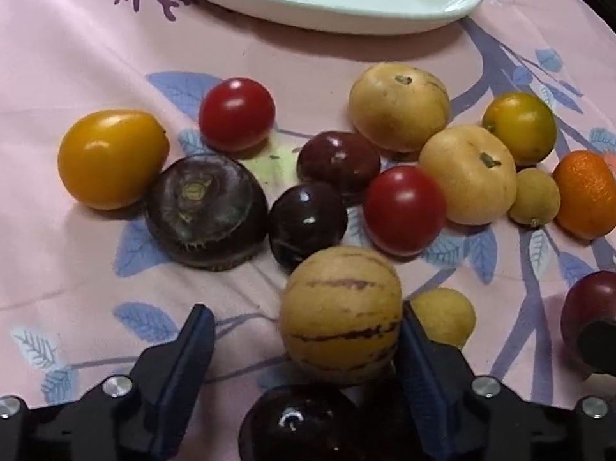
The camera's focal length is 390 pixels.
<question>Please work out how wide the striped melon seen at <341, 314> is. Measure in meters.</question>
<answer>0.033</answer>
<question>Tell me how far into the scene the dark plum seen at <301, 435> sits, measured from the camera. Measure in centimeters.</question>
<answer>9.0</answer>
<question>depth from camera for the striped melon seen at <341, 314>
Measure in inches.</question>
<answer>3.7</answer>
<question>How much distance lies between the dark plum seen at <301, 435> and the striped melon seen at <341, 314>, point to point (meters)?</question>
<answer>0.034</answer>
